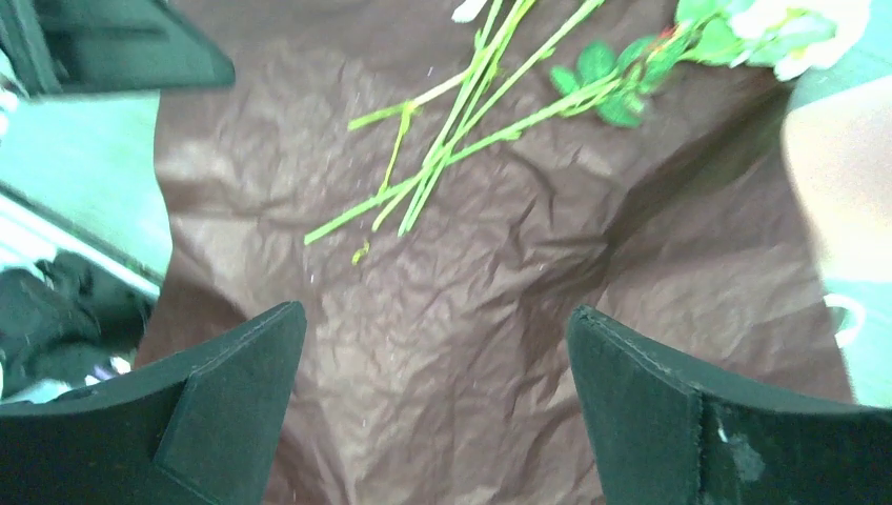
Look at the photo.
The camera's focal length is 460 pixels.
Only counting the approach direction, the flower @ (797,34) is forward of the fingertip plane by 26.1 centimeters.
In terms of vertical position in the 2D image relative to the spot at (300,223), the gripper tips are further down.
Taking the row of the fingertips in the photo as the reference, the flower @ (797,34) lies above it.
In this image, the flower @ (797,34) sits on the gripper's right.
